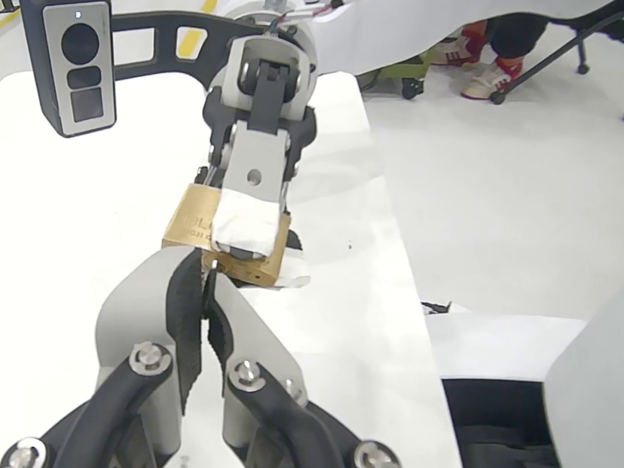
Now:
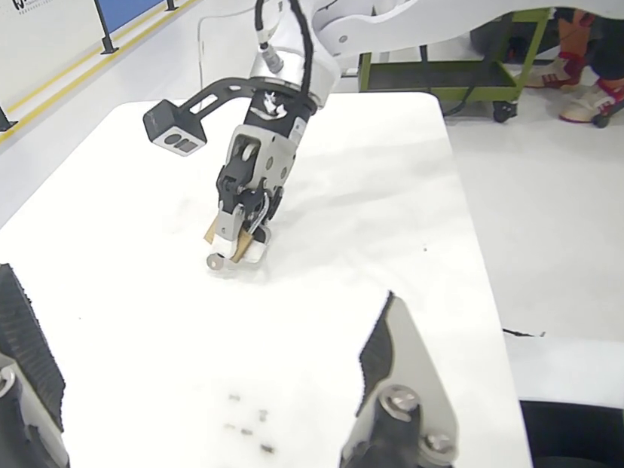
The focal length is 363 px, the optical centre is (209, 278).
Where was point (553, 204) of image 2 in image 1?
[456, 178]
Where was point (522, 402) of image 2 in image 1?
[444, 381]
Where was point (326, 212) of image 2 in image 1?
hidden
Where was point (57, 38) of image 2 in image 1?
out of view
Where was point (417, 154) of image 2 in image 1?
[340, 137]
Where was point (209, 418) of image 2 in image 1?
out of view
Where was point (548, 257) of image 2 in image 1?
[452, 229]
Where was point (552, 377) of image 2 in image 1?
[465, 353]
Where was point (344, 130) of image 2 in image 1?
hidden
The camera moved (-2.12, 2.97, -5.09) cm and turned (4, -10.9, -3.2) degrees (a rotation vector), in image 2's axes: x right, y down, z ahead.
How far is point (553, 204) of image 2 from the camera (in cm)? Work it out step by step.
In image 1: (456, 178)
Lens distortion: too large to triangulate
Depth by eye ≈ 120.6 cm
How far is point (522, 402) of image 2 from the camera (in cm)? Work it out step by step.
In image 1: (444, 381)
Lens distortion: too large to triangulate
Depth by eye ≈ 49.0 cm
